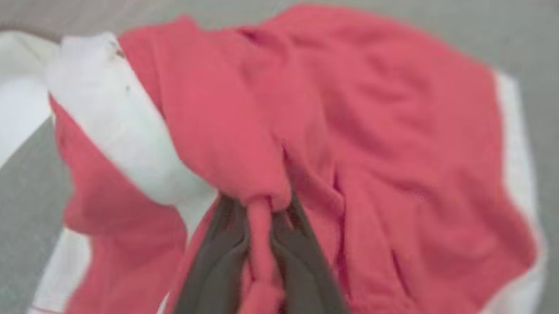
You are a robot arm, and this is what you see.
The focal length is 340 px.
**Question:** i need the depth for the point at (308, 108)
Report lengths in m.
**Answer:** The point at (308, 108) sits about 0.135 m away.

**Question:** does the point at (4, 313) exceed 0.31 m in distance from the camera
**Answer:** Nope.

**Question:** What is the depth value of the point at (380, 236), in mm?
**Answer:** 125 mm or so.

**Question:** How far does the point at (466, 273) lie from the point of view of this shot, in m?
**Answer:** About 0.134 m.

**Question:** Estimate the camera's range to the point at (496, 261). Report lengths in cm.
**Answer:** Around 13.7 cm.

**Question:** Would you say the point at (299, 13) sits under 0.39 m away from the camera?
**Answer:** Yep.

